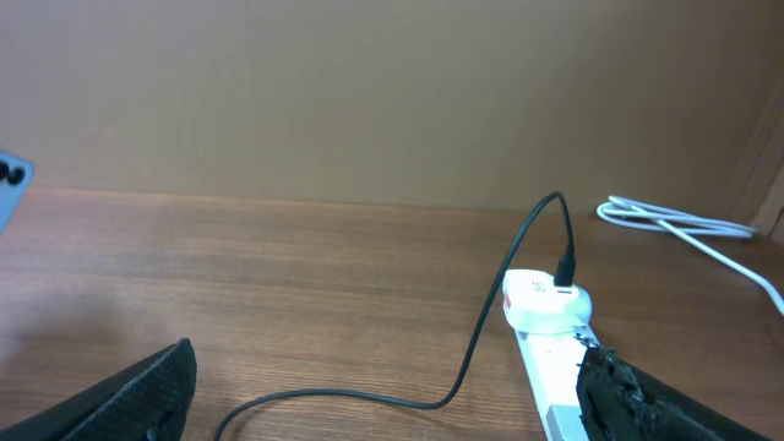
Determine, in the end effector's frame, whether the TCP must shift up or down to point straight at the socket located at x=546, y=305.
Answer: Down
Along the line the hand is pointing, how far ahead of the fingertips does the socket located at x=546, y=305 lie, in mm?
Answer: Around 202mm
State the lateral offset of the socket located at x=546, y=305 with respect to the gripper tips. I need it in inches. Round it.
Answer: Right by 5in
